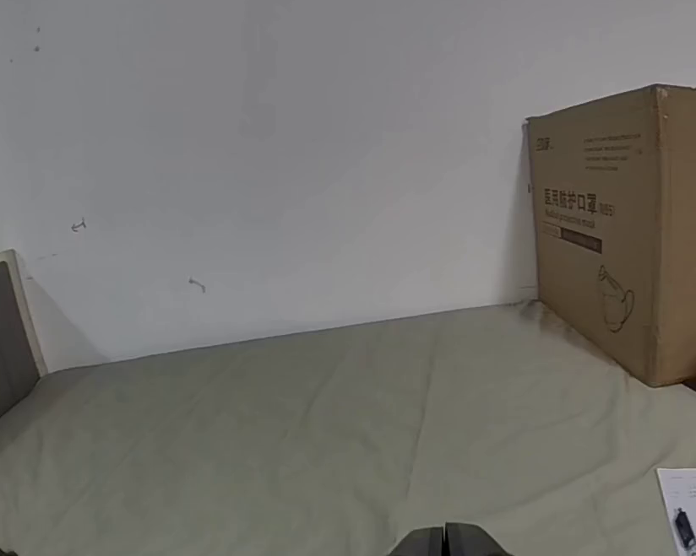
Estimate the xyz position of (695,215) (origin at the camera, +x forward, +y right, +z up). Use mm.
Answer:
(608, 531, 111)

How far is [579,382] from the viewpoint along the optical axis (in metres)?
0.74

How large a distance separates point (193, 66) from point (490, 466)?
3.862 feet

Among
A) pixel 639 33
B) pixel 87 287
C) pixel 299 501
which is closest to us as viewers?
pixel 299 501

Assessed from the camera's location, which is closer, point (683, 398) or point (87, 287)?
point (683, 398)

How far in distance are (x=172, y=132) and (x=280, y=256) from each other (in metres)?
0.45

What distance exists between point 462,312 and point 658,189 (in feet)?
2.24

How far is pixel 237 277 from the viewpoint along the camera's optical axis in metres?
1.29

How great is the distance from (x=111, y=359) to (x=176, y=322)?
0.27 meters

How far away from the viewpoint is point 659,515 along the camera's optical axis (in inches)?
15.68

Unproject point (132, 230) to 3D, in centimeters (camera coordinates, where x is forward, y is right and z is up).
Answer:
(127.5, -60.5, 13.8)

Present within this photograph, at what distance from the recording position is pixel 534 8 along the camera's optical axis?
1.10 metres

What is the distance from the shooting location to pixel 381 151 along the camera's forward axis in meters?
1.21

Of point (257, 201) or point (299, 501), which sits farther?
point (257, 201)

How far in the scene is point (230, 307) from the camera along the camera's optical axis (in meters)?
1.31

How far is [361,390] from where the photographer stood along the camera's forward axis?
0.87 m

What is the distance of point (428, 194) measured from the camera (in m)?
1.23

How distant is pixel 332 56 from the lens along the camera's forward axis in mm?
1163

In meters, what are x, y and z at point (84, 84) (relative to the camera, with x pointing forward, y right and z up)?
(1.195, -0.768, 0.547)

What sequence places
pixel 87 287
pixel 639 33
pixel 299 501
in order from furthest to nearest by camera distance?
1. pixel 87 287
2. pixel 639 33
3. pixel 299 501

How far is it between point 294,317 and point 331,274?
156 millimetres

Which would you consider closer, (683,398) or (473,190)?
(683,398)

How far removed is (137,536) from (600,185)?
0.95m
